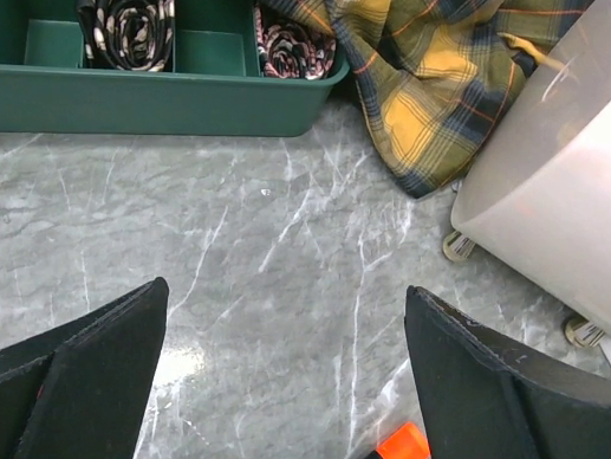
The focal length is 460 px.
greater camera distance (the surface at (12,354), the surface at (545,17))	The surface at (545,17).
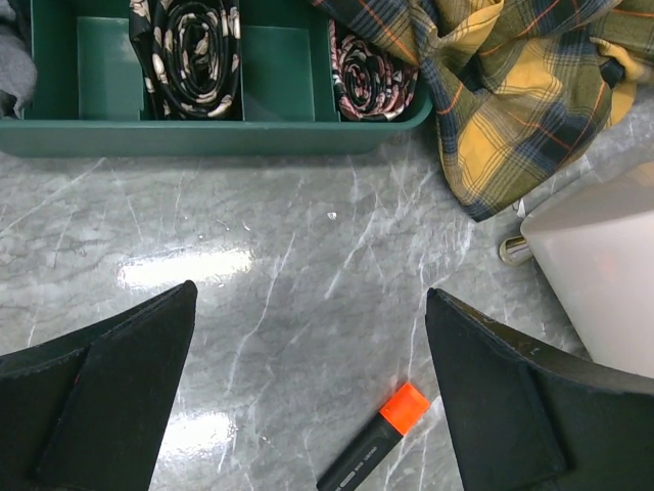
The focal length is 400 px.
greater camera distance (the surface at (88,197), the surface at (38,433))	The surface at (88,197).
